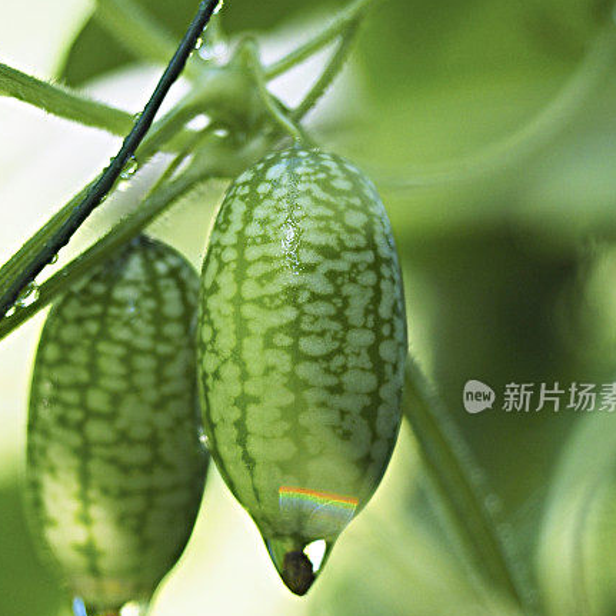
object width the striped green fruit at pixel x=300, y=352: 0.5 inches
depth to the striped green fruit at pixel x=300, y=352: 4.1 inches
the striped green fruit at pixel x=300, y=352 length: 1.1 inches
